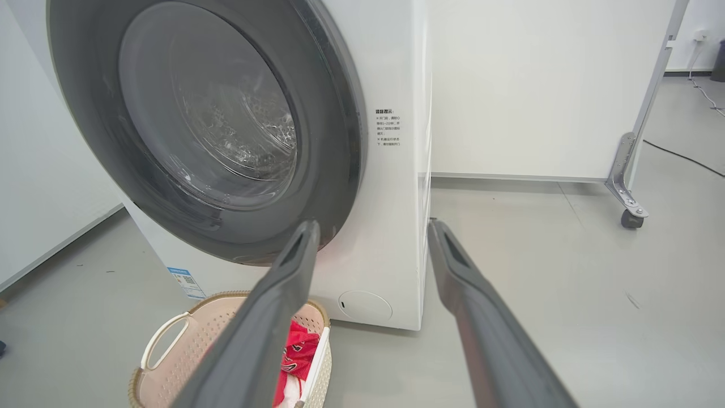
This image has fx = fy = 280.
the printed notice at (388, 128) depth value:
33 cm
camera range to the round cover at (365, 306):
53 cm
the spot at pixel (570, 327) compared to the spot at pixel (120, 128), nearer:
the spot at pixel (120, 128)
larger camera distance the spot at pixel (655, 191) or the spot at pixel (549, 290):
the spot at pixel (655, 191)
the spot at pixel (440, 144) rearward offset from the spot at pixel (278, 20):
66 cm
the spot at pixel (371, 308) distance to camera:
53 cm
